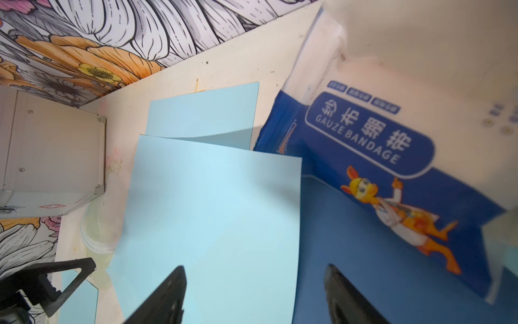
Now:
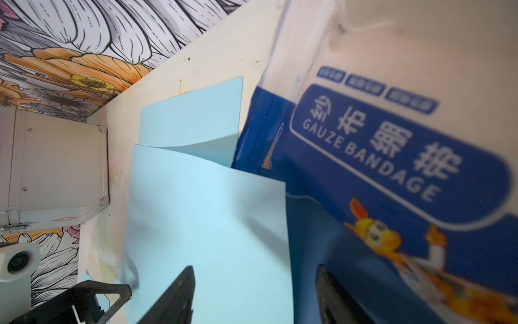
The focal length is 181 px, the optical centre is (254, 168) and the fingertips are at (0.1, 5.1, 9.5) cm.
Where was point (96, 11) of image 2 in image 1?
[129, 12]
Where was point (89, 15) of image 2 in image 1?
[121, 13]
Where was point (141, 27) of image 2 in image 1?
[166, 30]
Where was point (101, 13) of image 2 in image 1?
[133, 13]
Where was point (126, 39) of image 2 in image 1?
[149, 38]
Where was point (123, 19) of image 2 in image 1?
[152, 21]
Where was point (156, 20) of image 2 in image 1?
[181, 26]
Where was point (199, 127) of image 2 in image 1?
[213, 121]
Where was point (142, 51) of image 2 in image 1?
[160, 50]
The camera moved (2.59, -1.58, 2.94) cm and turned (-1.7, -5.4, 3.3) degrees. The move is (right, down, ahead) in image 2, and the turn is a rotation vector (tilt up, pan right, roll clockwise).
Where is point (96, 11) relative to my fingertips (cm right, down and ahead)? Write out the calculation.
Match in image 1: (129, 12)
Lens distortion: small
With the camera's turn undone = (129, 12) rotated by (1.7, 5.4, -3.3) degrees = (142, 19)
Shift in x = 142 − 96 = 46 px
Pixels from centre = 142 − 254 = -112 px
Depth = (focal length × move right − pixels from centre × move ahead) ÷ shift = (181 × 2.59 − (-112) × 2.94) ÷ 46 = (468.79 − (-329.28)) ÷ 46 = 798.07 ÷ 46 = 17.3 cm
Right of the camera ≈ -15.0 cm
Down from the camera ≈ -14.0 cm
From the fingertips = (right, down, depth) − fingertips = (-15.0, -14.0, 17.3) − (0.1, 5.1, 9.5) = (-15.1, -19.1, 7.8) cm
If I closed now, would that point be between the fingertips? no
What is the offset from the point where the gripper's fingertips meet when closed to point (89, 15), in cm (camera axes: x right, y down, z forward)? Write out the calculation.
Match in image 1: (121, 13)
Lens distortion: small
With the camera's turn undone = (121, 13) rotated by (1.7, 5.4, -3.3) degrees = (135, 21)
Shift in x = 135 − 89 = 46 px
Pixels from centre = 135 − 254 = -119 px
Depth = (focal length × move right − pixels from centre × move ahead) ÷ shift = (181 × 2.59 − (-119) × 2.94) ÷ 46 = (468.79 − (-349.86)) ÷ 46 = 818.65 ÷ 46 = 17.8 cm
Right of the camera ≈ -16.1 cm
Down from the camera ≈ -14.1 cm
From the fingertips = (right, down, depth) − fingertips = (-16.1, -14.1, 17.8) − (0.1, 5.1, 9.5) = (-16.2, -19.2, 8.3) cm
If I closed now, would that point be between the fingertips? no
